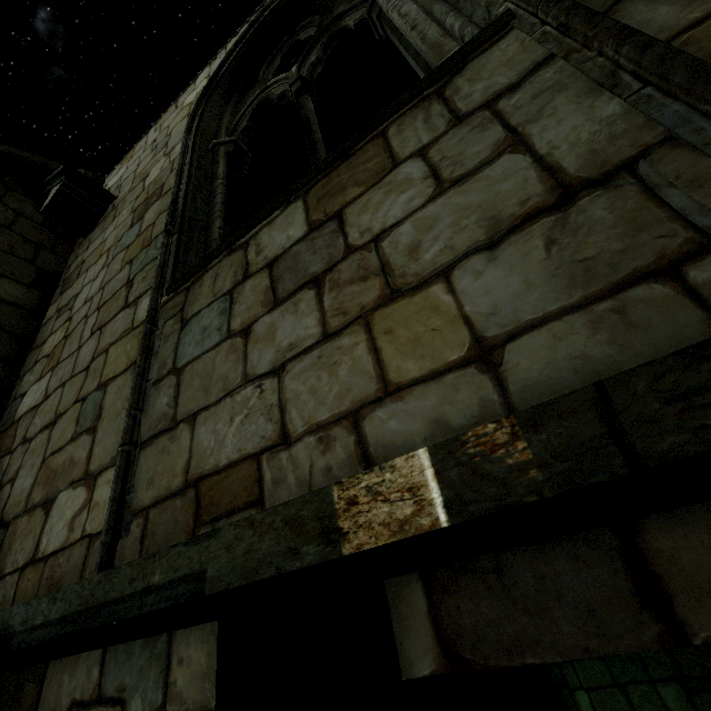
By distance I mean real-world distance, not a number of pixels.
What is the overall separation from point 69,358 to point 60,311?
1292 mm

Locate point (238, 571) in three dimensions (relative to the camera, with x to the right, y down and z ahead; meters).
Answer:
(-0.35, 0.65, 1.07)

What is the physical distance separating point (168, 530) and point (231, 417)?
0.53 metres

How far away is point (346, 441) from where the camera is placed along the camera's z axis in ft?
3.88

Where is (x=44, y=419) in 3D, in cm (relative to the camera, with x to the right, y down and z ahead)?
(-252, 52, 289)

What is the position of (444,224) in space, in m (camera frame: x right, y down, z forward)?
(0.33, -0.49, 1.33)

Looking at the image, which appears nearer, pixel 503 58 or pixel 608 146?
pixel 608 146

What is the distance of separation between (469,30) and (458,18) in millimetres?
190

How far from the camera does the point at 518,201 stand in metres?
1.18

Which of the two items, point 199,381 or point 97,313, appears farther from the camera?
point 97,313

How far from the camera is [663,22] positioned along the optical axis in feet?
3.79

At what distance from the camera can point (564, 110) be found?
1234 mm

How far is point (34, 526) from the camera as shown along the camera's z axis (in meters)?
2.21

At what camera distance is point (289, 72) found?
3740 mm

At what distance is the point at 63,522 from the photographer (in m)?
2.02

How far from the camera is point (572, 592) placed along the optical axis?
726 millimetres

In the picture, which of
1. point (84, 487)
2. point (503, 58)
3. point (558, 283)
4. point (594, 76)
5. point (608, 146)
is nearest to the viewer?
point (558, 283)

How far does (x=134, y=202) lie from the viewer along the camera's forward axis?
420cm

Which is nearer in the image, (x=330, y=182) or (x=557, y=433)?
(x=557, y=433)

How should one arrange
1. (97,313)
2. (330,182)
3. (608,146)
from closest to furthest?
(608,146) → (330,182) → (97,313)

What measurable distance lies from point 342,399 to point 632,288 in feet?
2.92

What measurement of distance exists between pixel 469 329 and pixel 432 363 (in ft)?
0.50

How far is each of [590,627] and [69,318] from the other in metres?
4.74
